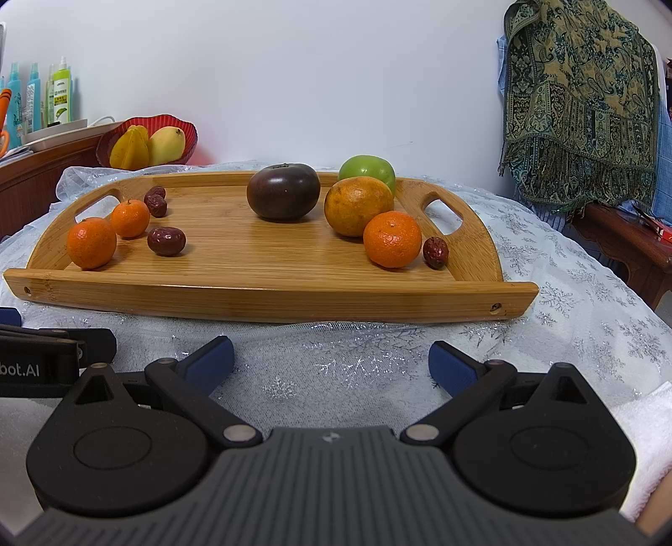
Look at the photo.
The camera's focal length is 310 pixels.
[request] How much distance separates the camera from point 257,242? Reply in plain English.
[reply] From the viewpoint of this photo, point 257,242 is 23.3 cm away.
[request] I want to know how far point 353,169 is from the camera. Reply in plain English.
[reply] Along the camera's viewing axis, point 353,169 is 27.8 cm out.
[request] Where along the depth axis is point 429,304, counting from the camera? Reply in plain English.
[reply] The estimated depth of point 429,304 from the camera is 16.3 cm.
